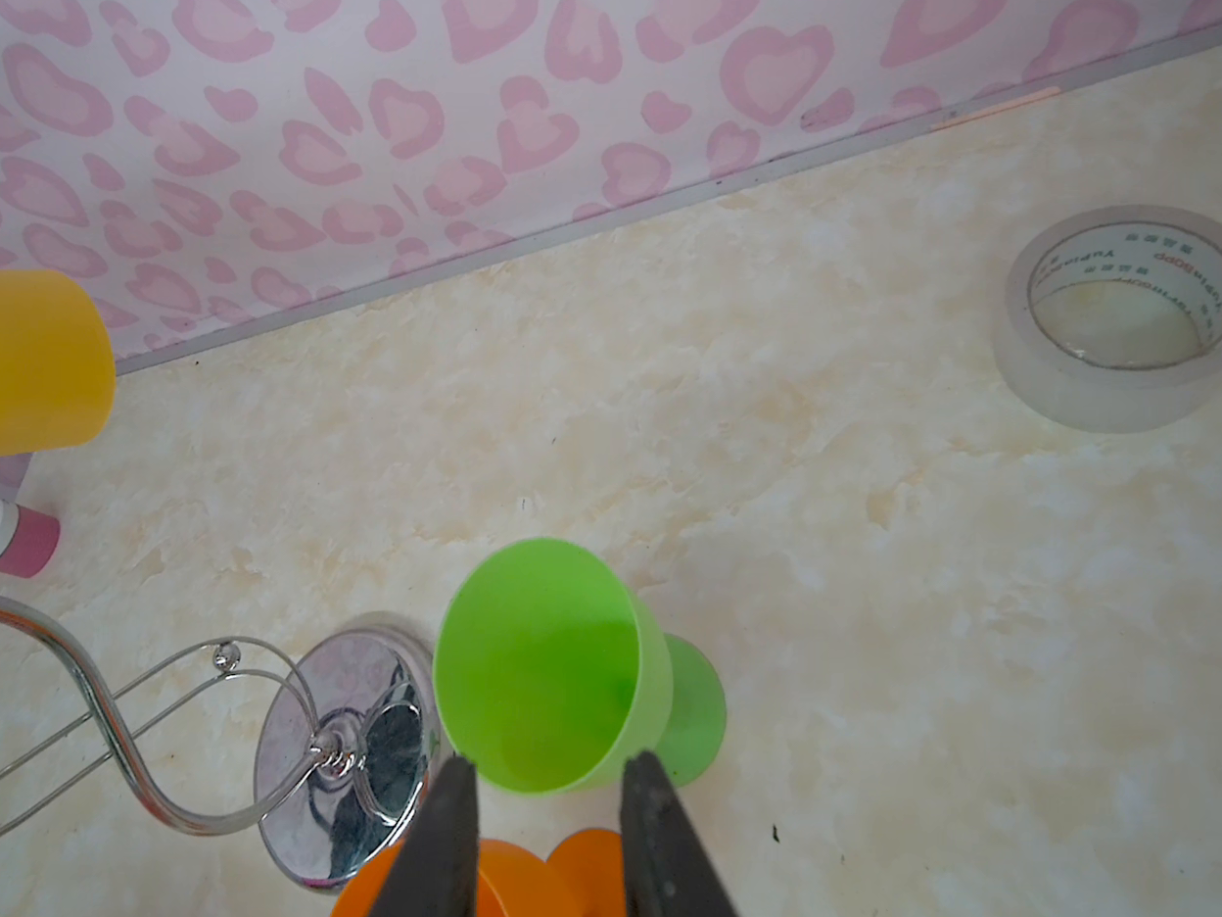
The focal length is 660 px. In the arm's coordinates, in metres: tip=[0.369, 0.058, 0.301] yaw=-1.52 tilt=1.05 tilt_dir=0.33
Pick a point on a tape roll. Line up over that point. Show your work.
Tape roll: pixel (1138, 289)
Where the gripper would land: (787, 810)
Gap right in the image ~ 0.222 m
Gap up in the image ~ 0.227 m
Image right, in the arm's axes = (cos(yaw), sin(yaw)) = (cos(-1.52), sin(-1.52)) = (0.051, -0.999)
Image up, in the arm's axes = (-sin(yaw), cos(yaw)) = (0.999, 0.051)
Move = gap right * image right + gap up * image up = 0.222 * (0.051, -0.999) + 0.227 * (0.999, 0.051) = (0.238, -0.210) m
New position = tip + move = (0.369, 0.058) + (0.238, -0.210) = (0.607, -0.152) m
Distance to move = sqrt(0.238**2 + (-0.210)**2) = 0.317 m
Lined up before moving (within 0.02 m)? 0.317 >= 0.02, so no
